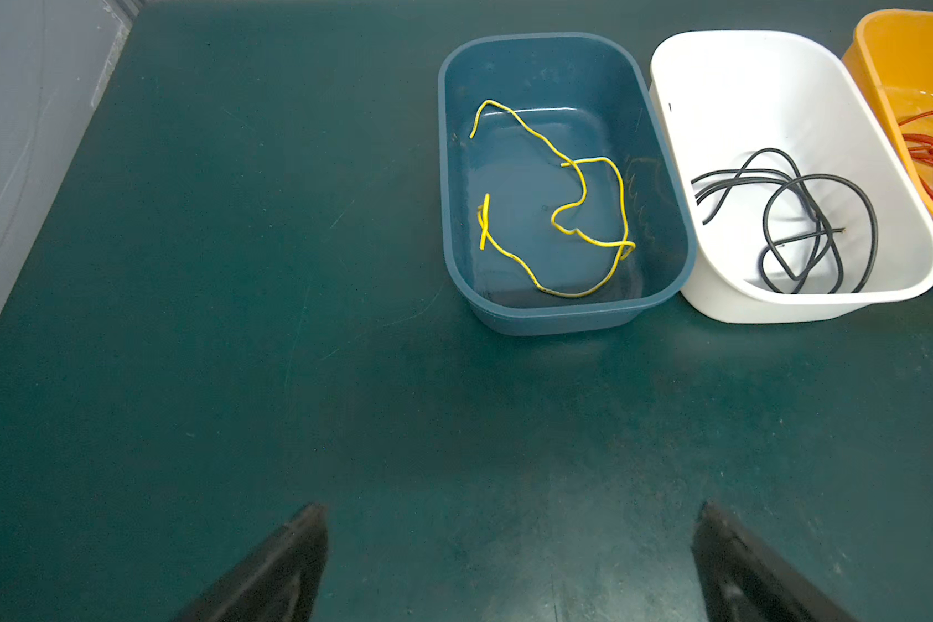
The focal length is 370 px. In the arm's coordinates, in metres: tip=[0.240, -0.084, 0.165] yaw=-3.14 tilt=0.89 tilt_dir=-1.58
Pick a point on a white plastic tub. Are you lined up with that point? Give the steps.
White plastic tub: pixel (748, 91)
Where the gripper would land, going straight down: (499, 511)
Offset right in the image ≈ 0.241 m
Offset up in the image ≈ 0.342 m
Image right, in the arm's axes = (cos(yaw), sin(yaw)) = (cos(-3.14), sin(-3.14)) = (-1.000, -0.002)
Image up, in the arm's axes = (-sin(yaw), cos(yaw)) = (0.002, -1.000)
Move = offset right × image right + offset up × image up = 0.241 × (-1.000, -0.002) + 0.342 × (0.002, -1.000) = (-0.240, -0.342) m
Target = tip + move = (0.240, -0.084) + (-0.240, -0.342) = (0.000, -0.426) m
Distance to move = √((-0.240)² + (-0.342)²) = 0.418 m
Lined up (within 0.02 m)? 0.418 ≥ 0.02, so no
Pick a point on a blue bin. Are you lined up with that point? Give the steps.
Blue bin: pixel (567, 80)
Where the gripper would land, going straight down: (499, 511)
Offset right in the image ≈ 0.062 m
Offset up in the image ≈ 0.337 m
Image right, in the arm's axes = (cos(yaw), sin(yaw)) = (cos(-3.14), sin(-3.14)) = (-1.000, -0.002)
Image up, in the arm's axes = (-sin(yaw), cos(yaw)) = (0.002, -1.000)
Move = offset right × image right + offset up × image up = 0.062 × (-1.000, -0.002) + 0.337 × (0.002, -1.000) = (-0.061, -0.337) m
Target = tip + move = (0.240, -0.084) + (-0.061, -0.337) = (0.179, -0.421) m
Distance to move = √((-0.061)² + (-0.337)²) = 0.342 m
Lined up (within 0.02 m)? 0.342 ≥ 0.02, so no
